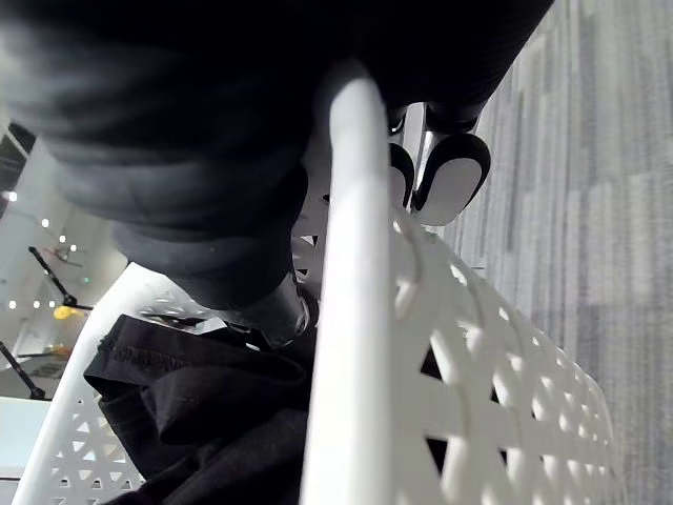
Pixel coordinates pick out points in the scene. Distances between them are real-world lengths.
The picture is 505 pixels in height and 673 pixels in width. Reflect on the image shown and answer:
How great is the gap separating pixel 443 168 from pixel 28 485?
25.0cm

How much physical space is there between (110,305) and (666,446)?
0.686 metres

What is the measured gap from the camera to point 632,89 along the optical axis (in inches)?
22.94

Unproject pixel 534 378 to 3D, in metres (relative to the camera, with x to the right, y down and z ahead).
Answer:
(0.067, 0.036, 0.104)

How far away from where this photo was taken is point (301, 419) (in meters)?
0.099

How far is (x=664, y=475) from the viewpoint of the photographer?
0.429 m

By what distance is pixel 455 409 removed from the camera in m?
0.063

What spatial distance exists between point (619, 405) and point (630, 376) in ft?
0.159

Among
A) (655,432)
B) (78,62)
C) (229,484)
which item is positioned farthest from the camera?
(655,432)

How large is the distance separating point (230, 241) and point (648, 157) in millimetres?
758

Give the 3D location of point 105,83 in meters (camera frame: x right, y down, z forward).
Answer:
(-0.030, -0.024, 0.043)

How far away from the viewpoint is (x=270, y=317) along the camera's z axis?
0.096 meters

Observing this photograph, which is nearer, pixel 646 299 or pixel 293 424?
pixel 293 424

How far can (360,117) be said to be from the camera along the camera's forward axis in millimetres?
57

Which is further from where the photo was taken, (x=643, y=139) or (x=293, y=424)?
(x=643, y=139)

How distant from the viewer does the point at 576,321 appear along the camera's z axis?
57.2cm

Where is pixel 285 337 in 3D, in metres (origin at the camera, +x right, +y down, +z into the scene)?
(-0.015, 0.025, 0.112)

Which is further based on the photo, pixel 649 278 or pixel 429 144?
pixel 649 278

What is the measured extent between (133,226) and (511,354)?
0.103 meters

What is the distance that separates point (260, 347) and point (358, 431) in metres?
0.077

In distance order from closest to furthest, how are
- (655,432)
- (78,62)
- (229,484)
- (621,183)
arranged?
1. (78,62)
2. (229,484)
3. (655,432)
4. (621,183)

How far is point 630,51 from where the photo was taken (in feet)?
1.972

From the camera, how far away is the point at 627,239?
53.7 cm
